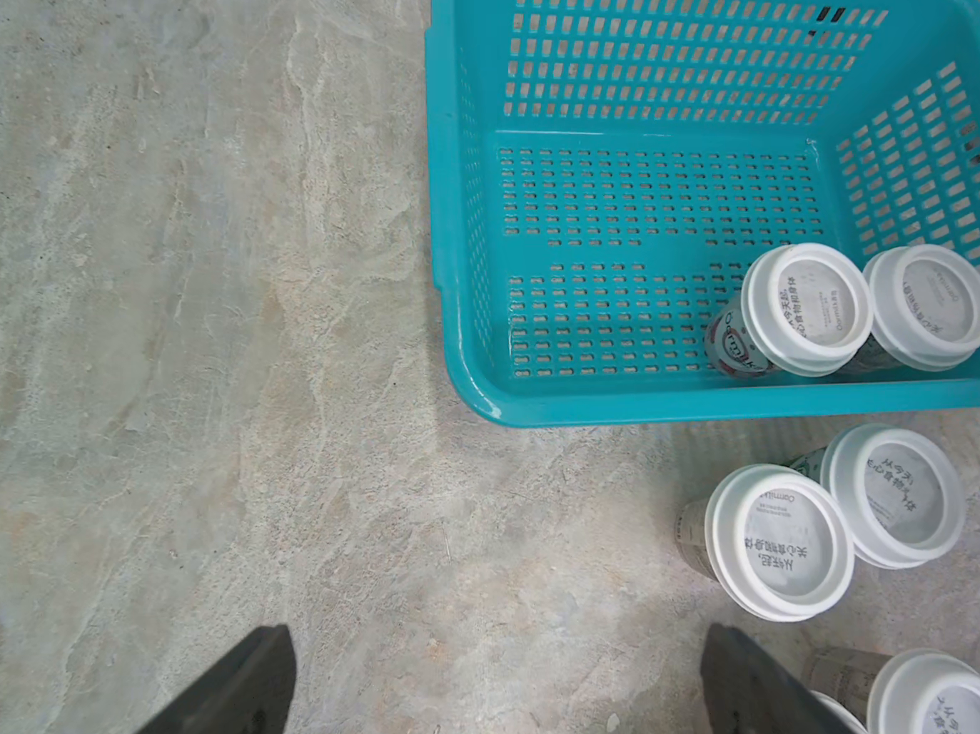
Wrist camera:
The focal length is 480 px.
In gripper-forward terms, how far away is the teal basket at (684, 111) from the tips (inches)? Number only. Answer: 13.3
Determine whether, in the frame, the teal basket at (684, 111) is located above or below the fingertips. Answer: above
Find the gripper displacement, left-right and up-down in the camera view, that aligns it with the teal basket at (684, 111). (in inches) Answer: right: 5.4; up: 3.4
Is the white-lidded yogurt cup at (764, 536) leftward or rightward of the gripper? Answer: right
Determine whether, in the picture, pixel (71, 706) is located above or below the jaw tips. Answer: below
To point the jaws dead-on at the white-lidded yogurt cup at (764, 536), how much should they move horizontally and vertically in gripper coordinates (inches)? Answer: right: 5.2; down: 3.6
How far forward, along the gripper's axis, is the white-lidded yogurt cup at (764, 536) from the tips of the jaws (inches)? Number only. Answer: 4.6
